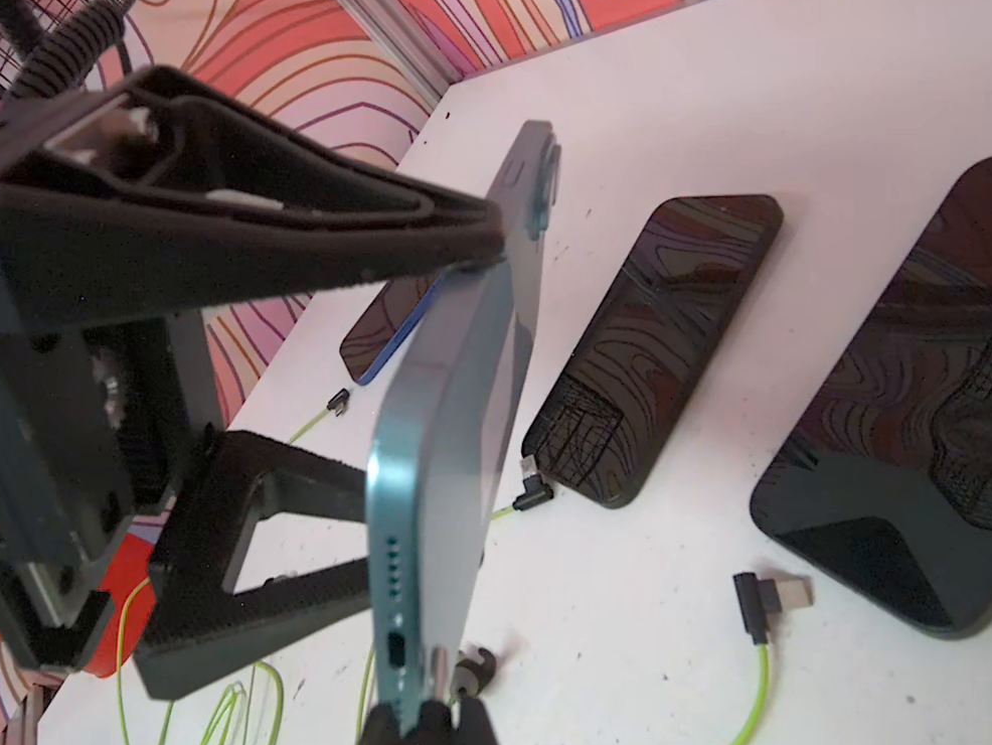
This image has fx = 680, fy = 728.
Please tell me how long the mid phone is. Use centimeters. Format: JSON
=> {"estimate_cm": 15.1}
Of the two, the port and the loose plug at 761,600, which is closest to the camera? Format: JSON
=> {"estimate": "port"}
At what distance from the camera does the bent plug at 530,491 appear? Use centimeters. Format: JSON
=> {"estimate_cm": 31.5}
